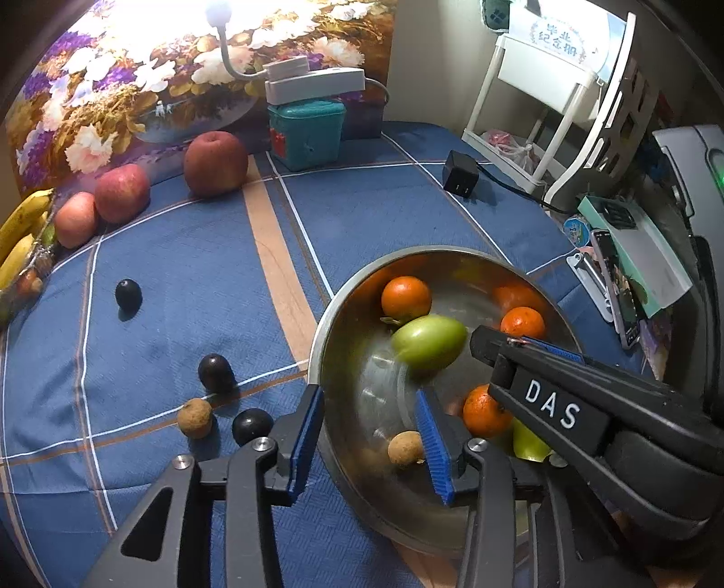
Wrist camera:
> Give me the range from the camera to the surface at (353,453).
15.0 centimeters
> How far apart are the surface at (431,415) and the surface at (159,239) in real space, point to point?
28.7 centimeters
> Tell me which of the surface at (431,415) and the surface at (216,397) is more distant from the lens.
the surface at (216,397)
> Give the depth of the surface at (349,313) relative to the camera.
18.2 centimeters
